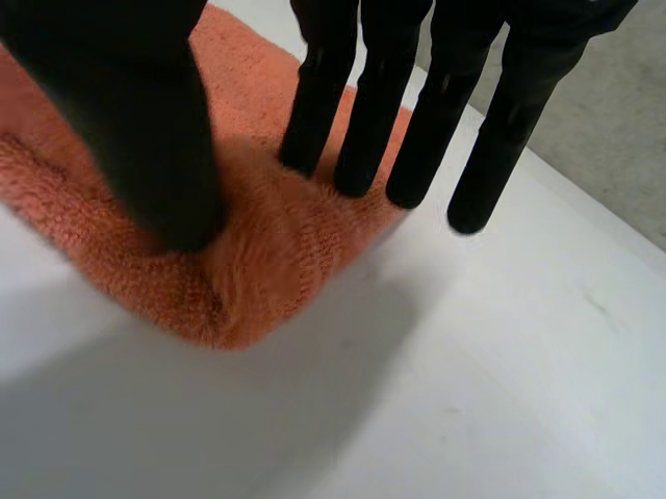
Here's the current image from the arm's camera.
Query: For this image, determine the depth of the point at (453, 437). Give it in inches.
Result: I'd estimate 5.3 in.
Query: In this image, which is closer: the point at (477, 245) or the point at (574, 143)?
Result: The point at (477, 245) is closest.
Query: What depth does the camera see the point at (93, 180) at? Give it in inches.
Result: It's roughly 5.1 in from the lens.
Query: How far off is the point at (608, 150) from whoever took this picture? Give it in inches.
Result: Estimated at 22.5 in.
